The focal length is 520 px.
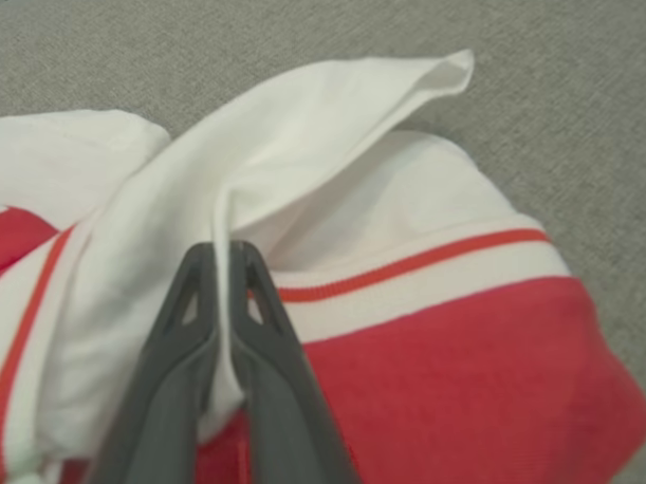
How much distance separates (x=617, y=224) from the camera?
0.512ft

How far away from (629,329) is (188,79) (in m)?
0.14

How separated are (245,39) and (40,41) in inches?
3.20

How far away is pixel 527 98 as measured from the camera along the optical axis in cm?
17.9

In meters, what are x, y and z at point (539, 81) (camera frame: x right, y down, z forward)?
(0.068, -0.052, 0.183)

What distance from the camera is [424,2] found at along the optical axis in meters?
0.20

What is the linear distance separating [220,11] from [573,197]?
133mm

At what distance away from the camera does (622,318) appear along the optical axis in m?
0.14

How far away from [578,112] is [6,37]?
20.7 cm

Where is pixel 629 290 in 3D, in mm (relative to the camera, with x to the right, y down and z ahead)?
(75, 12, 146)

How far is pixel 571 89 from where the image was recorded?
182mm

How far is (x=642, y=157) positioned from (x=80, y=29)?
0.19 m

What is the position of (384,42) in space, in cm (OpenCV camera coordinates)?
(2.1, -6.9, 18.6)

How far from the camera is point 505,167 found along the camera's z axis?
0.530 ft

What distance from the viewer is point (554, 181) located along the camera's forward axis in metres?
0.16

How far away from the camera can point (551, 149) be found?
0.552 feet

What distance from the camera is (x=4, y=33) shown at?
0.19 metres
